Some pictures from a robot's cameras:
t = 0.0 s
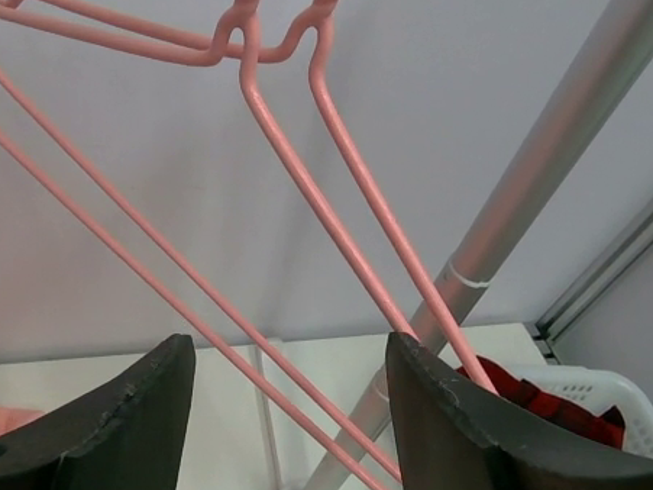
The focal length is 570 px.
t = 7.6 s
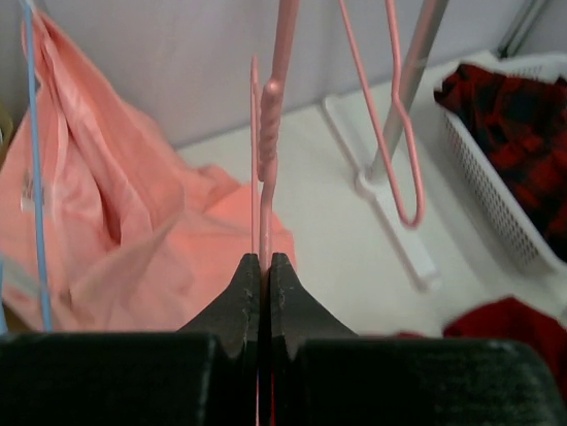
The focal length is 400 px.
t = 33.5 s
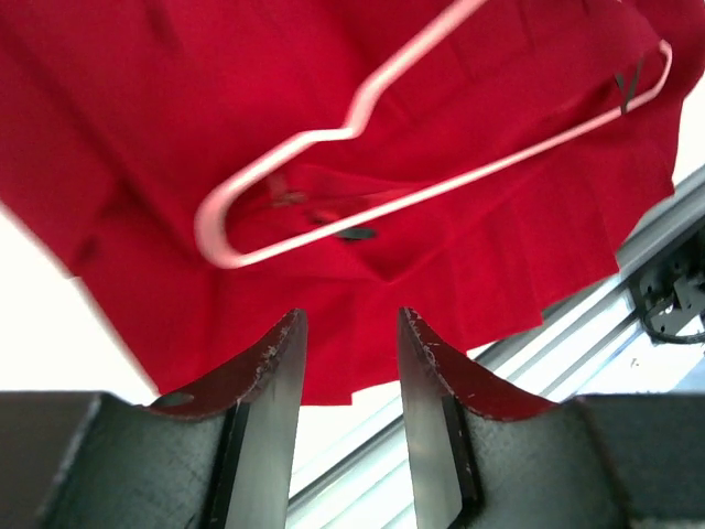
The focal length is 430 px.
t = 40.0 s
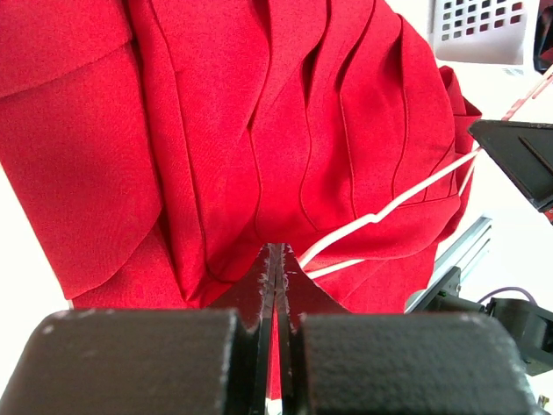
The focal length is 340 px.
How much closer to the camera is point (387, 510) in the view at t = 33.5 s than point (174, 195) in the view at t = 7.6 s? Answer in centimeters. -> 7.0 centimeters
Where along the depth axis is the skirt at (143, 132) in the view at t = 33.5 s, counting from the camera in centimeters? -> 19.5 centimeters
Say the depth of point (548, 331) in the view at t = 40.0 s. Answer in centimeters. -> 40.6 centimeters
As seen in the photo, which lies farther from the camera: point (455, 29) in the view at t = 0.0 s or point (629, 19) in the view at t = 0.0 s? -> point (455, 29) in the view at t = 0.0 s
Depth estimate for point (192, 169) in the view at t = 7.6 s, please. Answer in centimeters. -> 59.7 centimeters
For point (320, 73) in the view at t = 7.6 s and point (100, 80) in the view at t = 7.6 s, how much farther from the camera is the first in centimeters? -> 33.1 centimeters
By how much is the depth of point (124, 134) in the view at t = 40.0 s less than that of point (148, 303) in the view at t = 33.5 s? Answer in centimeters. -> 7.0 centimeters
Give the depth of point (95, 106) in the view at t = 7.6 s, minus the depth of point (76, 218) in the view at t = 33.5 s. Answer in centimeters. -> 17.2 centimeters
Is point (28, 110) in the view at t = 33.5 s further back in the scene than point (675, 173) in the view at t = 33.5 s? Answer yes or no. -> no
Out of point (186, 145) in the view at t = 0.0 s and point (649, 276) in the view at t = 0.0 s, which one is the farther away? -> point (649, 276) in the view at t = 0.0 s
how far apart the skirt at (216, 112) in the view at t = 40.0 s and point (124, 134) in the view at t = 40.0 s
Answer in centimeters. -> 4.0 centimeters
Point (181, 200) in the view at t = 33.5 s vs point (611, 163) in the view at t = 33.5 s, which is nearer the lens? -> point (181, 200) in the view at t = 33.5 s
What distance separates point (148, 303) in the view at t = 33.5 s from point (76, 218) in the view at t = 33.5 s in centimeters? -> 5.0 centimeters
